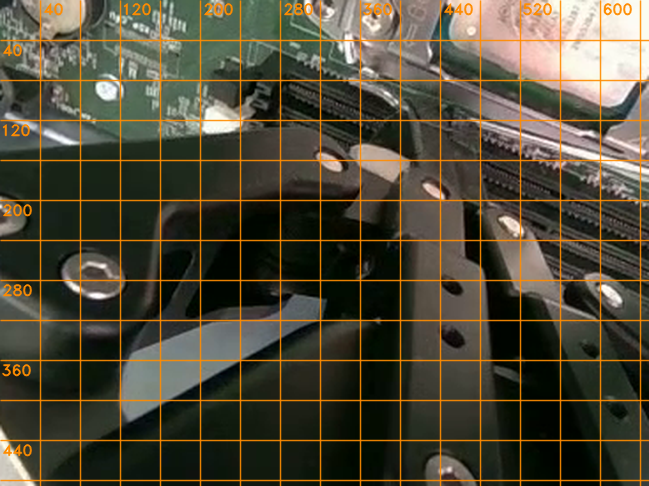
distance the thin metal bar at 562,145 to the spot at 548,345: 7.2 cm
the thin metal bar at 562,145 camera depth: 15.1 cm
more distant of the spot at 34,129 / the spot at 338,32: the spot at 34,129
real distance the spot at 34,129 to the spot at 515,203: 13.2 cm
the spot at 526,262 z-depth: 11.4 cm
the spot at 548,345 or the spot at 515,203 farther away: the spot at 515,203
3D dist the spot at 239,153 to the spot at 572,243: 9.7 cm
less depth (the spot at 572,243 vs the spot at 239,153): the spot at 239,153
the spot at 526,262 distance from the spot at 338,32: 7.0 cm
